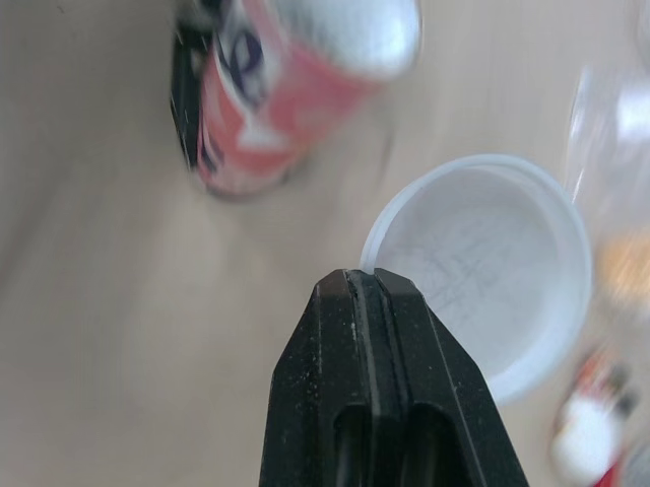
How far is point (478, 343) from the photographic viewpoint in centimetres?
12.6

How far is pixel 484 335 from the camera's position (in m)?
0.127

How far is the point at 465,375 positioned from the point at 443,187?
68mm

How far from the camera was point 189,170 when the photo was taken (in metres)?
0.239

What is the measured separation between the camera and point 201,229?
0.784 ft

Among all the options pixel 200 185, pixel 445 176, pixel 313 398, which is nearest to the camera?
pixel 313 398

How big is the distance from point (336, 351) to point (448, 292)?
0.236ft

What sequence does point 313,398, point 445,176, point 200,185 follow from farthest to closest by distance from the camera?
1. point 200,185
2. point 445,176
3. point 313,398

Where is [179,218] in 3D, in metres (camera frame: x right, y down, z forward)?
(-0.087, -0.016, 0.234)

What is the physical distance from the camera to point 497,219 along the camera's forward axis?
12.6 cm

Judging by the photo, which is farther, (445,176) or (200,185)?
(200,185)

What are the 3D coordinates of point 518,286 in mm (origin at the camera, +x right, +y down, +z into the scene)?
(62, 13, 127)

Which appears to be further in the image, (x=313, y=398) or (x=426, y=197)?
(x=426, y=197)

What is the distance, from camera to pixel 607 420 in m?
0.370

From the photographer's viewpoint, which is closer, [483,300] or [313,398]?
[313,398]

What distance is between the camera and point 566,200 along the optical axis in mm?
126

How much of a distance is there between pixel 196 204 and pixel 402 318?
0.197 m

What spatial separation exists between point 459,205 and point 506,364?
5.4 cm

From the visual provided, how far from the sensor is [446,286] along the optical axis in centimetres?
12.5

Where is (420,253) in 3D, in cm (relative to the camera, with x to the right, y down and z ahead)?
(2.9, 0.2, 12.2)

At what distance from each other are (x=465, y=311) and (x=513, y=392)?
31 mm

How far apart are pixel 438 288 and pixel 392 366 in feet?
0.217

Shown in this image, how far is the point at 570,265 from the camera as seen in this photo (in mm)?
127
